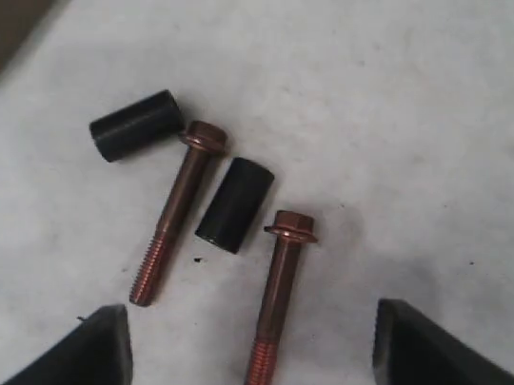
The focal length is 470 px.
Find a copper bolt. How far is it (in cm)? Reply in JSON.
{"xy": [205, 138], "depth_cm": 17.2}
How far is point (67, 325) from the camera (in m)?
0.17
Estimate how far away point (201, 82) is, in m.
0.19
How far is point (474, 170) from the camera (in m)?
0.17
